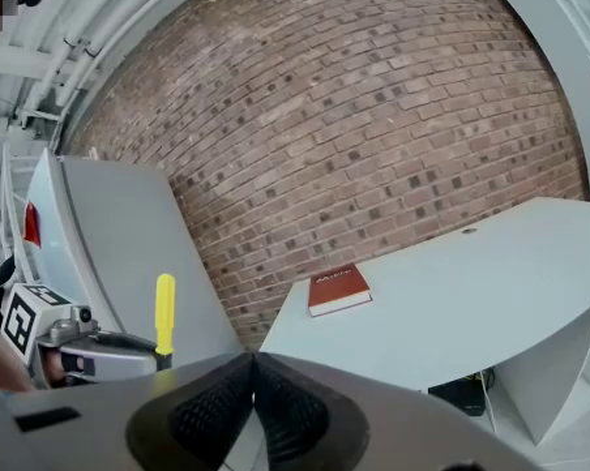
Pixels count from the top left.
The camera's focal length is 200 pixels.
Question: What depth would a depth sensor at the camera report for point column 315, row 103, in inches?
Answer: 29.8

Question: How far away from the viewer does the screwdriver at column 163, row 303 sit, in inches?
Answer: 6.4

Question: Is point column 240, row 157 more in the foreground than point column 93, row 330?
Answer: No

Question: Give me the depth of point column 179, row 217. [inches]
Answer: 33.5

